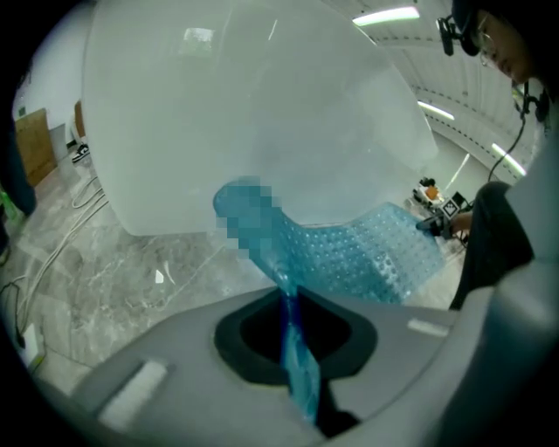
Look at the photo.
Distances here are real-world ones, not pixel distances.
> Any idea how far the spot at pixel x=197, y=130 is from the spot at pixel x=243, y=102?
I get 91 mm.
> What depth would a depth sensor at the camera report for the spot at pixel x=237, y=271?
It's 293 mm away.
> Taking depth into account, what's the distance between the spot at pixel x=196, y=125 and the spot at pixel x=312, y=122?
Just about 219 mm.
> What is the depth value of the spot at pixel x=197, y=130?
The depth is 175 mm.
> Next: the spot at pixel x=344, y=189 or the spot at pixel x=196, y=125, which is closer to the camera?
The spot at pixel x=196, y=125 is in front.
